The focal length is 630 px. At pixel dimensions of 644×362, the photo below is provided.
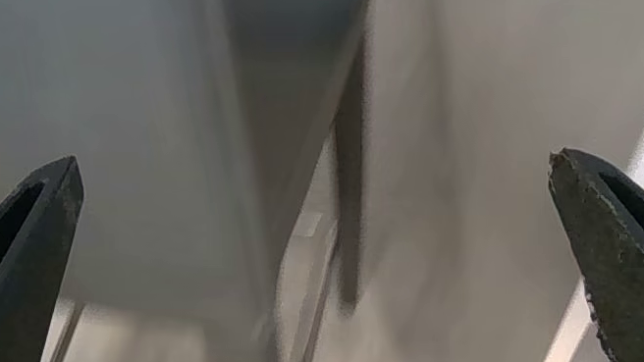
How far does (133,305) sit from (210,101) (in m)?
0.145

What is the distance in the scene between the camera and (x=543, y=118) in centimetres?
51.2

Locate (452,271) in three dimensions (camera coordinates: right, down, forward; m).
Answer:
(0.203, 0.145, 1.029)

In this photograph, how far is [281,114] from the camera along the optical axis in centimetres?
43.0

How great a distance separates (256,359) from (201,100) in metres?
0.177

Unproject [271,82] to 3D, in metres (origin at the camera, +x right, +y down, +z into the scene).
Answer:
(-0.038, -0.071, 0.459)

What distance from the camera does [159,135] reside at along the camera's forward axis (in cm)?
24.5

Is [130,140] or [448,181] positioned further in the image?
[448,181]

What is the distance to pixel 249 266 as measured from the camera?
30.4cm

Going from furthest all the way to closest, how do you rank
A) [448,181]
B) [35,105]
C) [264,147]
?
[448,181]
[264,147]
[35,105]

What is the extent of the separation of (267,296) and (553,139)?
0.267 metres

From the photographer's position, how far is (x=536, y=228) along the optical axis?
0.542m

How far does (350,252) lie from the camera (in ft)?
2.825

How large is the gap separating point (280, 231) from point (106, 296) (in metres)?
0.105

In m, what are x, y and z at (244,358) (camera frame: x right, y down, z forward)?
(-0.044, 0.100, 0.352)

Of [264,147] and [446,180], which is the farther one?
[446,180]

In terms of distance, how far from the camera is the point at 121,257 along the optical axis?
302 mm

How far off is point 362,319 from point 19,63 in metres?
0.798

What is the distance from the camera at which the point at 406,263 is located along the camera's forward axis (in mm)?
1041

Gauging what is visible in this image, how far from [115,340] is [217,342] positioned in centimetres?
66.5

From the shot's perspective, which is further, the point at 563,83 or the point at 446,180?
the point at 446,180

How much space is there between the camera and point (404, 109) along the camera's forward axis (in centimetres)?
133.9

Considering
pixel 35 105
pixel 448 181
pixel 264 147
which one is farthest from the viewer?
pixel 448 181
